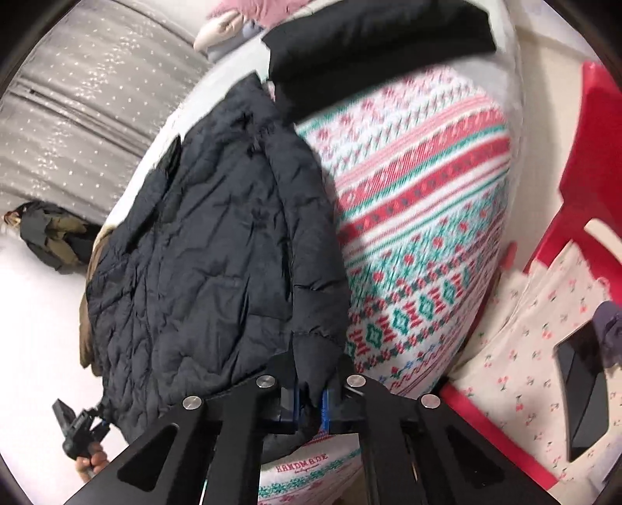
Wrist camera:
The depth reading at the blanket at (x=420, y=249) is 131 mm.
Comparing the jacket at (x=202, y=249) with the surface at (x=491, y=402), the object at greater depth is the jacket at (x=202, y=249).
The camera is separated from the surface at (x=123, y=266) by 363 mm.
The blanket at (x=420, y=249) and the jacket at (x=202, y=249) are 205 mm apart.
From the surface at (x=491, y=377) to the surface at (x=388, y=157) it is 213 mm.
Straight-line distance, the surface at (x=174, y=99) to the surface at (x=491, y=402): 2976 mm.
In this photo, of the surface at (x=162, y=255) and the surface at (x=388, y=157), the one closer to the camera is the surface at (x=388, y=157).
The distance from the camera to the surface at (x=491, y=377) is 161 mm.
